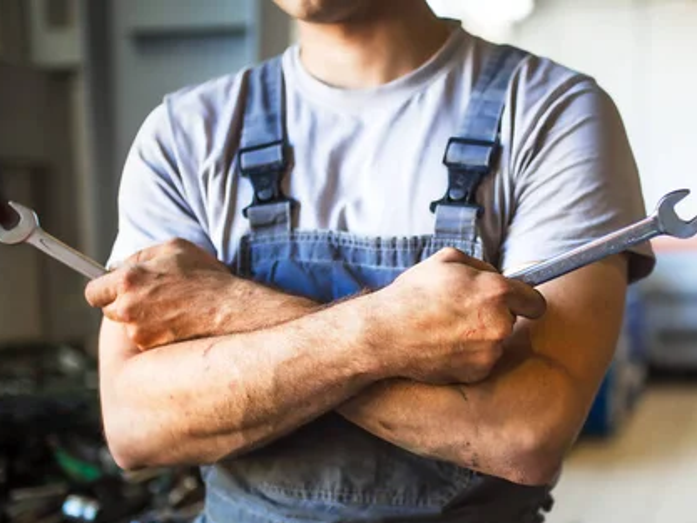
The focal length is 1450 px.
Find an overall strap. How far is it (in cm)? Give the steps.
Position in the image: (475, 147)
Edges: (448, 234), (505, 45)
Span in the image = sqrt((505 - 448)^2 + (234 - 45)^2) = 197 px
Physical span: about 17.2 cm
Depth = focal length * physical span / span in the image = 1450 * 17.2 / 197 = 126.6 cm
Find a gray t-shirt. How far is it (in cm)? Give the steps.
Position in the image: (390, 159)
Edges: (129, 164), (630, 154)
Span in the image = sqrt((630 - 129)^2 + (164 - 154)^2) = 501 px
Physical span: about 45.4 cm
Depth = focal length * physical span / span in the image = 1450 * 45.4 / 501 = 131.4 cm
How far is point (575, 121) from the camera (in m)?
1.268
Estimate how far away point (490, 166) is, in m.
1.258
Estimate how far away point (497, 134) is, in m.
1.270
